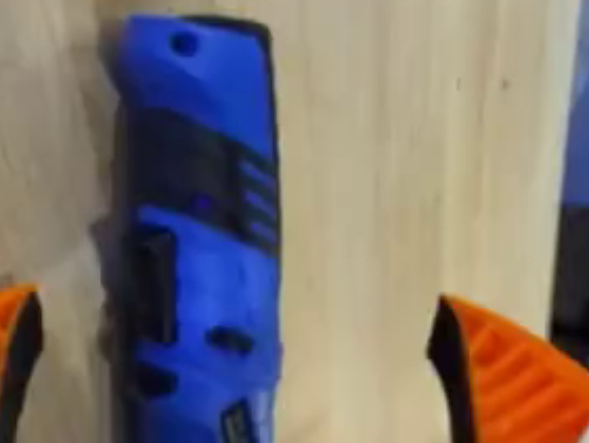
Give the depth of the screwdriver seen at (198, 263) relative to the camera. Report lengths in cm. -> I'd say 20.4 centimetres.
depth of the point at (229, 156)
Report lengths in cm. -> The depth is 20.2 centimetres.
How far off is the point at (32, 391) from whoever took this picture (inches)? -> Around 8.4 inches.
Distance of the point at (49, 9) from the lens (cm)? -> It's roughly 18.9 centimetres from the lens.
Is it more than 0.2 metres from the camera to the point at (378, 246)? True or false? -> true
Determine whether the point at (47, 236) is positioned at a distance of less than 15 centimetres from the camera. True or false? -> false
